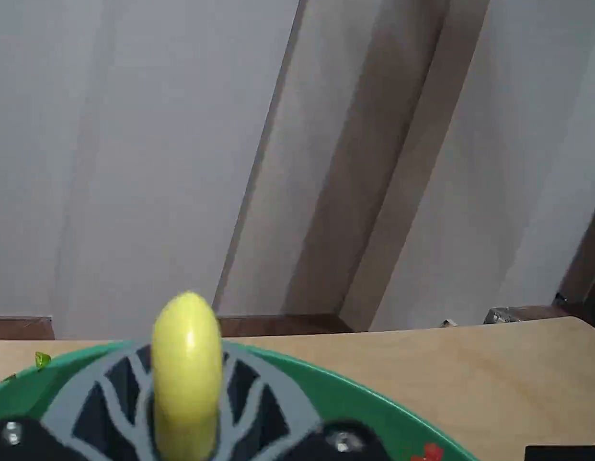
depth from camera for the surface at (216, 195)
1.42 m
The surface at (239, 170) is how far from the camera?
1.42 m
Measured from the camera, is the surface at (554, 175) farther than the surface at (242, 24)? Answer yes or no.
Yes
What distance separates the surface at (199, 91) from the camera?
1.25 m
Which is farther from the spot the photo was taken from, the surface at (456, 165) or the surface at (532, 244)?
The surface at (532, 244)
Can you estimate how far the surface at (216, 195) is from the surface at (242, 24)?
0.50 m
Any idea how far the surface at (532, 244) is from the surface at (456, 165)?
1.42 m
